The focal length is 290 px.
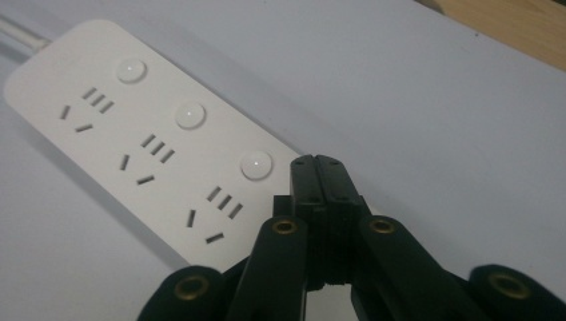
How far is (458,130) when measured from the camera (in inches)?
7.11

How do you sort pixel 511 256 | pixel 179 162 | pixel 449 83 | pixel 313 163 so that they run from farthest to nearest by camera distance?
pixel 449 83, pixel 511 256, pixel 179 162, pixel 313 163

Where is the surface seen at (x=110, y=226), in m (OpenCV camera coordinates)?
(-0.091, 0.035, 0.152)

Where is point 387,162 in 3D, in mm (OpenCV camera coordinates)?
(62, 1, 171)

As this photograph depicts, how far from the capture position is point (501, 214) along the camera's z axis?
0.163m

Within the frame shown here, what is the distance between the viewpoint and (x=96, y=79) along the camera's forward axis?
0.480ft

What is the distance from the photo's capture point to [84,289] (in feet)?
0.462

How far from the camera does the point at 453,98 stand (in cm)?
18.9

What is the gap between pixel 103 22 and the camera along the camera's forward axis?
0.522 feet

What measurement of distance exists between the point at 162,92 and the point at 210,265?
3.43 inches

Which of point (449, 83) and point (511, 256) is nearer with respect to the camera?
point (511, 256)

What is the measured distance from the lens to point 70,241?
148 millimetres

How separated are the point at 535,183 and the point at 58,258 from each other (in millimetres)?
267

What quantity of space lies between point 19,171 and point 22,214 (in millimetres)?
25

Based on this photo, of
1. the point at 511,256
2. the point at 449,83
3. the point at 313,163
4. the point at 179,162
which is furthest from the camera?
the point at 449,83

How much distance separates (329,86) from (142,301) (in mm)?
160

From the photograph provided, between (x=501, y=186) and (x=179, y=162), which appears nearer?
(x=179, y=162)

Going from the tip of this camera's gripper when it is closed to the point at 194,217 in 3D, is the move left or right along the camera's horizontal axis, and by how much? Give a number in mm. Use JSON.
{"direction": "left", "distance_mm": 47}

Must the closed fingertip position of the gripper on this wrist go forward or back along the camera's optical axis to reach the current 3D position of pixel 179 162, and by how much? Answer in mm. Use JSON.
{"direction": "forward", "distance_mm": 20}

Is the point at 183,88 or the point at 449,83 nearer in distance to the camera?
the point at 183,88

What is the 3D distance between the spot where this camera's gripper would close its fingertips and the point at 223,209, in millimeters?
40

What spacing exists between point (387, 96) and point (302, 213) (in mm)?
141

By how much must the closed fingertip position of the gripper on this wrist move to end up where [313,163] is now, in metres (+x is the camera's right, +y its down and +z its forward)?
(0.001, -0.005, -0.017)

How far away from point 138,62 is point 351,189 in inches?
5.11

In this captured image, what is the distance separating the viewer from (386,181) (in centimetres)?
16.7

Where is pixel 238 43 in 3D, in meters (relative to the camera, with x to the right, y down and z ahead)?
(-0.030, -0.079, 0.197)

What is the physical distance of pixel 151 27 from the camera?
0.198 metres
